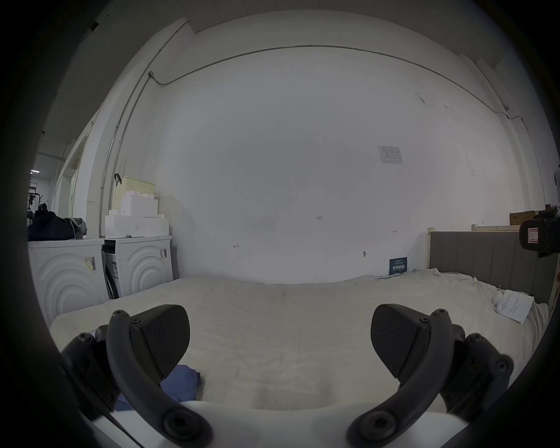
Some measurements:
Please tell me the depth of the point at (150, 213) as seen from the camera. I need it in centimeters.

106.7

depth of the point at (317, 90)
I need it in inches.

47.8

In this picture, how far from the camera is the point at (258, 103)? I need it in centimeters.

128.8

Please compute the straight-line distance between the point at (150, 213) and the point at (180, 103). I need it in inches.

58.6

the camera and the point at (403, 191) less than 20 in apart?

Nope.

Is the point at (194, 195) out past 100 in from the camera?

Nope.

